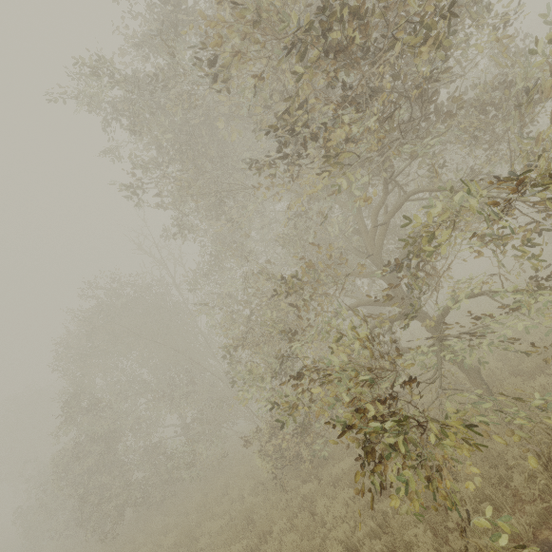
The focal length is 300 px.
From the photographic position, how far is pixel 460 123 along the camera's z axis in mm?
7047

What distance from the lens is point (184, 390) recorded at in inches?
591

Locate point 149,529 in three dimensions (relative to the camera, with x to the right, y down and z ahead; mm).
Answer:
(-5474, 11004, 13483)

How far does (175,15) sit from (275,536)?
13090 mm

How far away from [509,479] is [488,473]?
71cm

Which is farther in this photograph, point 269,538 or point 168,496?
point 168,496

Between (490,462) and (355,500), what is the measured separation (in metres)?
3.21

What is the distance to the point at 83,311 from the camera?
17.7 m

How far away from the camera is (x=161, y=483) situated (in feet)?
55.5

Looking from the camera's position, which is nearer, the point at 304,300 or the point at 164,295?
the point at 304,300

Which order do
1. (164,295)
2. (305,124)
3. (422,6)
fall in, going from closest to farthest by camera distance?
(422,6), (305,124), (164,295)

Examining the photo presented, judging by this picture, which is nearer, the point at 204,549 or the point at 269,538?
the point at 269,538

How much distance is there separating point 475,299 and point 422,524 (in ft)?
47.2

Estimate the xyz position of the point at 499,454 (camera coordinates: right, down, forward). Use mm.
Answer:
(5024, 4005, 6804)

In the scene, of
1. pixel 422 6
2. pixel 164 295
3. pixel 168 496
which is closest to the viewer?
pixel 422 6

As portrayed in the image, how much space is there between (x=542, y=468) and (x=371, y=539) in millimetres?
4034

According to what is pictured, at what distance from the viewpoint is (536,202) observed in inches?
161

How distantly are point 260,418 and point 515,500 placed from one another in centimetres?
792

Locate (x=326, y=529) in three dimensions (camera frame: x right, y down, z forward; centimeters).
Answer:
(125, 625, 758)

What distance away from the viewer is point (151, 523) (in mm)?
13757

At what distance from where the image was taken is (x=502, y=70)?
8512mm

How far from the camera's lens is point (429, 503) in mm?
6234

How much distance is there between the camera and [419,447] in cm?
395
